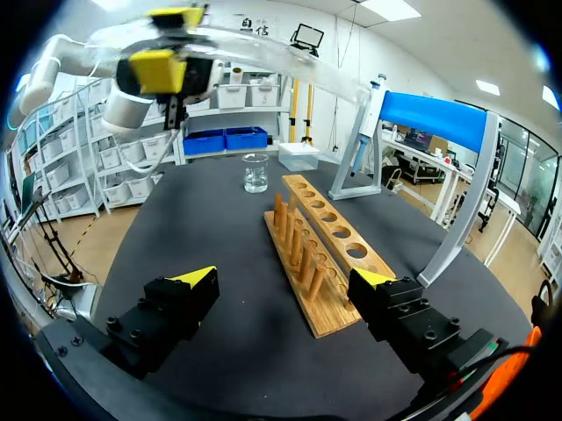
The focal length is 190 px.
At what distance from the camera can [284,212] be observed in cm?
26.4

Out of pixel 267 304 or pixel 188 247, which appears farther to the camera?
pixel 188 247

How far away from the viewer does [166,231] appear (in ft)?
0.99

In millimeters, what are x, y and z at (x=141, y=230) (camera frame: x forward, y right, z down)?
(297, -295, 53)

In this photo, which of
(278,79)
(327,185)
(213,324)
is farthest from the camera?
(278,79)

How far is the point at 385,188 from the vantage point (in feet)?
1.67

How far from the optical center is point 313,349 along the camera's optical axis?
147mm

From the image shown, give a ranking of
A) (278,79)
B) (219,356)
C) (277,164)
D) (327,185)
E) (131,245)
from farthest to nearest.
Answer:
(278,79) > (277,164) > (327,185) > (131,245) > (219,356)

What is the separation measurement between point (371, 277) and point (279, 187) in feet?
1.33

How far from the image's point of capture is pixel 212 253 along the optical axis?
0.27 meters

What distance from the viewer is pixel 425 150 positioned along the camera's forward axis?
149.4 centimetres

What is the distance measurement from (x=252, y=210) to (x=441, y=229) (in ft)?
1.47

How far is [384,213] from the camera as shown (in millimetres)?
382

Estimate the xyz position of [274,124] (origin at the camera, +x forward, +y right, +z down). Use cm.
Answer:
(226.4, -13.4, -105.4)

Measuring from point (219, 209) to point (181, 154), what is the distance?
1582mm

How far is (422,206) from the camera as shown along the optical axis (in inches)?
77.96

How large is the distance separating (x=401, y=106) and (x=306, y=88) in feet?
7.35

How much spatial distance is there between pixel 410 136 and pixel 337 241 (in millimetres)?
2268

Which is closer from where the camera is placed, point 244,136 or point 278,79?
point 244,136

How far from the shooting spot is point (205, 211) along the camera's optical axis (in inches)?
14.54

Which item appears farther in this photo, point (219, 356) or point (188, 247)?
point (188, 247)

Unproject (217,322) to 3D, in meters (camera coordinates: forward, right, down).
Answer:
(0.170, -0.077, 0.134)

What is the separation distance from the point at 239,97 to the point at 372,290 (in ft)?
5.87
